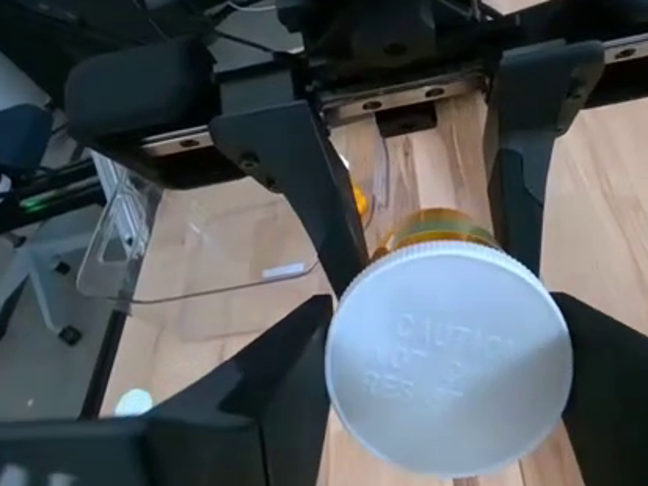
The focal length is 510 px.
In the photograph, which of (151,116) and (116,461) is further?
(151,116)

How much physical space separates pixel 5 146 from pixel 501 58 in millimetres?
1819

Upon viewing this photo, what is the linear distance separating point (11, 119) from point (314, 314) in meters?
1.959

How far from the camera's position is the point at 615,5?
12.5 centimetres

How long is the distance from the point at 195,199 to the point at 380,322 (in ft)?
1.805

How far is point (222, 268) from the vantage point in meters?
0.530

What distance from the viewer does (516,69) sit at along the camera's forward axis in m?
0.138

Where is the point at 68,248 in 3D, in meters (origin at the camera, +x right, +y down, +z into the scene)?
(-0.936, 0.018, 2.036)

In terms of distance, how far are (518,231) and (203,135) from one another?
10.2 cm

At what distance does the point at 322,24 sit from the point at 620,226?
0.323 metres

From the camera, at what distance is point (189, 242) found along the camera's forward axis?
577 mm

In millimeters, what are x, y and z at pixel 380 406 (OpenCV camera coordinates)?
(11, 30, 93)

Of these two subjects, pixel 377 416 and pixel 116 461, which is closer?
pixel 116 461

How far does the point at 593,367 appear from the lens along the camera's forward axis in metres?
0.077

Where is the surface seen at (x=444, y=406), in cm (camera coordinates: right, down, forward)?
(2.2, 3.0, 9.1)

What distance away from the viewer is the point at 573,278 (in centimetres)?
36.0

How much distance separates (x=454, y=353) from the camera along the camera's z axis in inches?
3.48

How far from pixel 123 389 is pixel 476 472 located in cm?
46.4

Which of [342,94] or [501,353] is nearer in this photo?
[501,353]

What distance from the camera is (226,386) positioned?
0.069 meters

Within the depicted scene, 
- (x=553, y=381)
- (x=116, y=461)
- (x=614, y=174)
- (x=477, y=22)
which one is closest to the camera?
(x=116, y=461)

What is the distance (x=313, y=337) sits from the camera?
0.086 meters

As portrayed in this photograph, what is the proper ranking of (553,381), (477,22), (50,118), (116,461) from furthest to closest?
(50,118) > (477,22) > (553,381) > (116,461)
